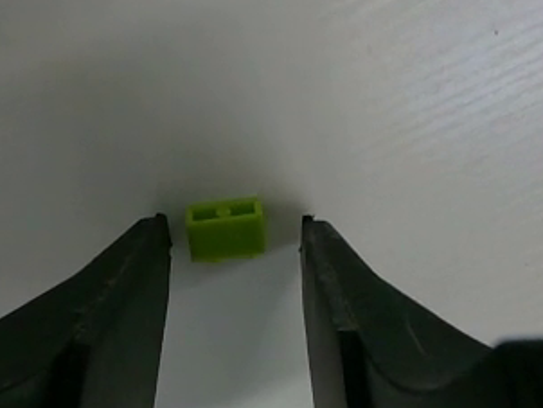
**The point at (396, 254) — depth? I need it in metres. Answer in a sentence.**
The camera is separated from the point at (396, 254) by 0.16 metres.

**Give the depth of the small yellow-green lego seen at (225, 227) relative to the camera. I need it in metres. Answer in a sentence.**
Measured from the camera, the small yellow-green lego seen at (225, 227) is 0.15 metres away.

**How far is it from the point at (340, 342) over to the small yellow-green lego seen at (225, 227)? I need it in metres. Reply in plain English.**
Straight-line distance, the point at (340, 342) to the small yellow-green lego seen at (225, 227): 0.07 metres.

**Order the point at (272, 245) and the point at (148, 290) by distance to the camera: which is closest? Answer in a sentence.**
Of the point at (272, 245) and the point at (148, 290), the camera is closer to the point at (148, 290).

